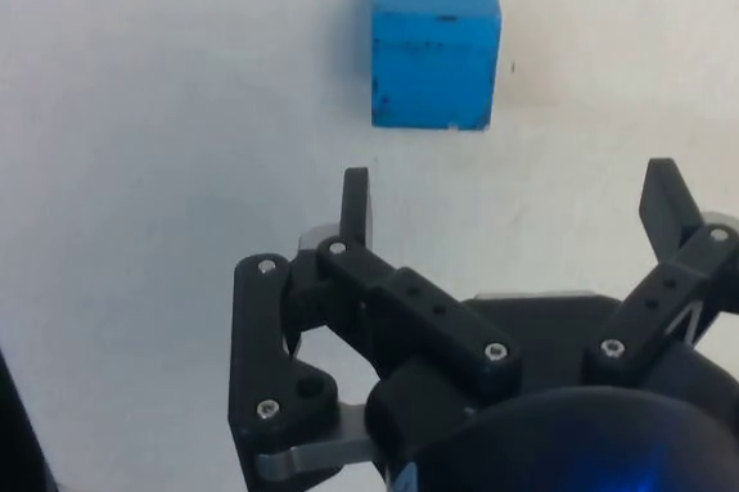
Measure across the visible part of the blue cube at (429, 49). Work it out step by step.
Actual size ≈ 4.8 cm
Edges: (372, 49), (498, 49)
Size in pixels = 498 − 372 = 126 px
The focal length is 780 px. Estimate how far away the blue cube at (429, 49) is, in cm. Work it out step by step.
Depth = focal length × actual size / size in pixels = 780 × 4.8 / 126 = 29.7 cm
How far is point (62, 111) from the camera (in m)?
0.377
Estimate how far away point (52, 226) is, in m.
0.422
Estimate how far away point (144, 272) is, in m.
0.442
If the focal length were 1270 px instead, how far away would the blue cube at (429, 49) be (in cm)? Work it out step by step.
Depth = focal length × actual size / size in pixels = 1270 × 4.8 / 126 = 48.4 cm
